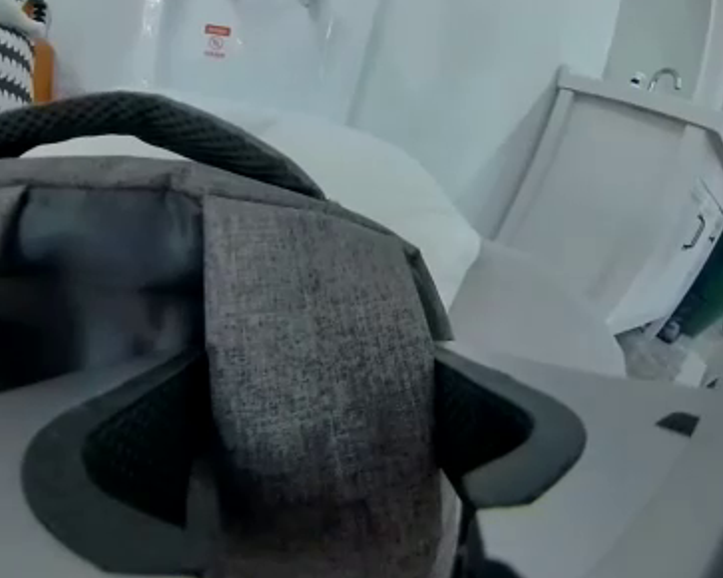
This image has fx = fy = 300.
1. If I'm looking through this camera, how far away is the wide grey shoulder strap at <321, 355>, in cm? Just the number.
8.5
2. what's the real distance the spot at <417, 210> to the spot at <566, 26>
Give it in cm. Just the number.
98.9
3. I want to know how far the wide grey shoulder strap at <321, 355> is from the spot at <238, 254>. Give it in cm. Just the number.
3.7
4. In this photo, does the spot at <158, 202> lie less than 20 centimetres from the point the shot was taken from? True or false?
true
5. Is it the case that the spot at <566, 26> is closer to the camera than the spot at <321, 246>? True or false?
false
